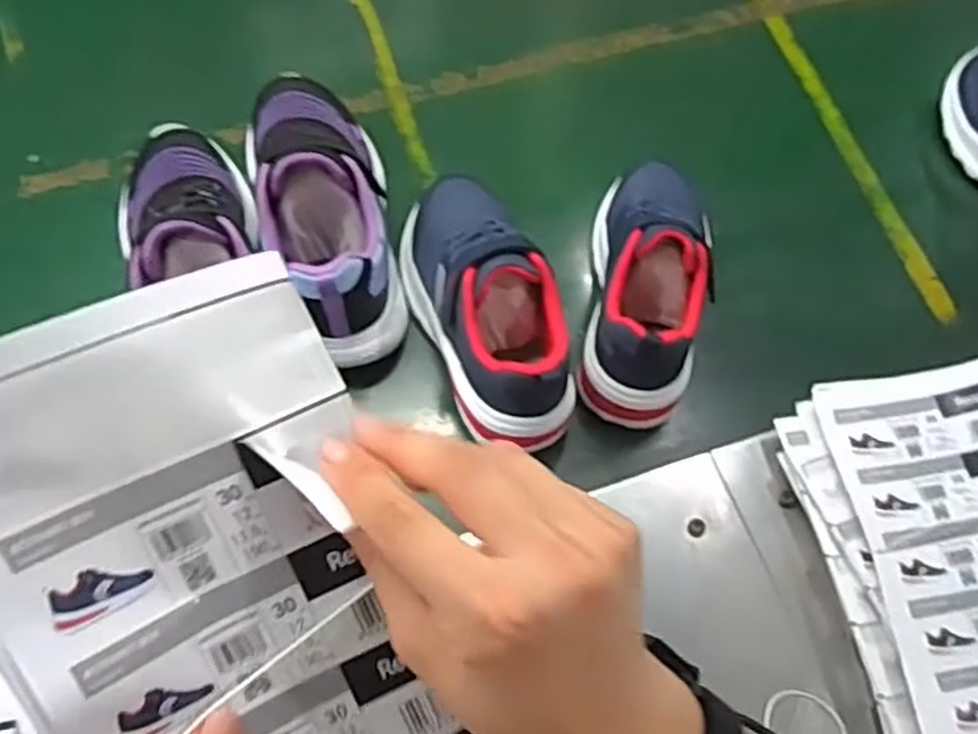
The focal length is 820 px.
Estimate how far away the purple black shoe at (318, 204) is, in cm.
57.1
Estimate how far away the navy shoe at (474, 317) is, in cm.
55.3
